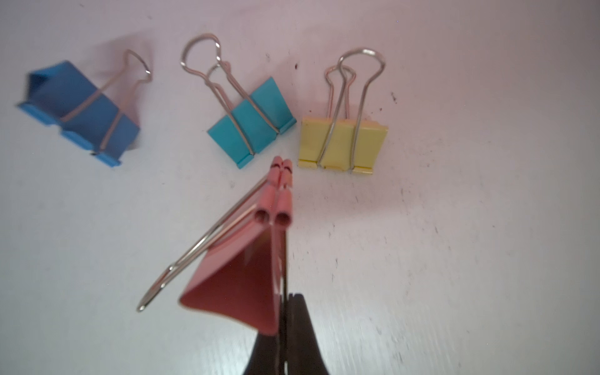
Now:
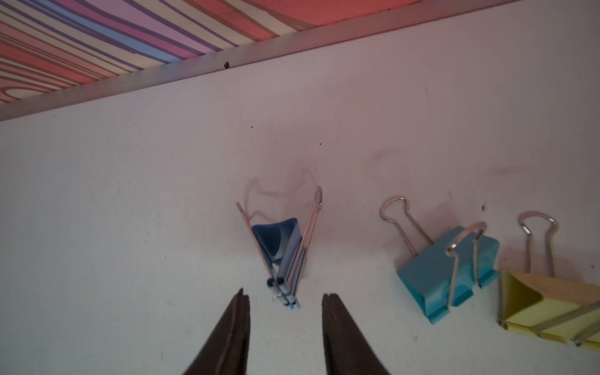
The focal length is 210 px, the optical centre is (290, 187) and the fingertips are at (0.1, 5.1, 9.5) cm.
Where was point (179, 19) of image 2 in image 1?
out of view
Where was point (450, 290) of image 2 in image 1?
[249, 136]
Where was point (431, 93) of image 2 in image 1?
out of view
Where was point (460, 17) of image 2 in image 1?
out of view
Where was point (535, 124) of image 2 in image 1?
out of view
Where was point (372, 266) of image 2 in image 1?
[197, 131]
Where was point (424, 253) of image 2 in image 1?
[236, 109]
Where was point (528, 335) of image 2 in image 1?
[314, 168]
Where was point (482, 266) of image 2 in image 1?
[279, 113]
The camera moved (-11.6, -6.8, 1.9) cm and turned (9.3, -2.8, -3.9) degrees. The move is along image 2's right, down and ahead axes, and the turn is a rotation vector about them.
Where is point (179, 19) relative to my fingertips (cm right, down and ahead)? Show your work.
In image 1: out of view, so can't triangulate
Estimated depth ≈ 18.7 cm
Right of the camera ≈ -9.9 cm
Down from the camera ≈ -14.0 cm
Offset = (right, down, depth) - fingertips = (-9.9, -14.0, 18.7) - (0.1, 5.1, 9.5) = (-10.0, -19.1, 9.2) cm
If I closed now, would that point be between the fingertips? no
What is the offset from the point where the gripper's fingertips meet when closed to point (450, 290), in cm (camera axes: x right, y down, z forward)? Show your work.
In image 1: (249, 136)
Lens distortion: small
With the camera's turn undone = (249, 136) rotated by (-9.3, 2.8, 3.9) degrees = (263, 169)
Disparity in x = 263 - 450 = -187 px
Pixels from centre = 263 - 290 = -27 px
Depth = (focal length * move right - pixels from centre * move ahead) / disparity = (210 * (-11.6) - (-27) * 1.9) / (-187) = (-2436 - (-51.3)) / (-187) = -2384.7 / (-187) = 12.8 cm
Right of the camera ≈ 9.8 cm
Down from the camera ≈ 5.9 cm
Offset = (right, down, depth) - fingertips = (9.8, 5.9, 12.8) - (0.1, 5.1, 9.5) = (9.7, 0.8, 3.3) cm
If I closed now, would that point be between the fingertips? no
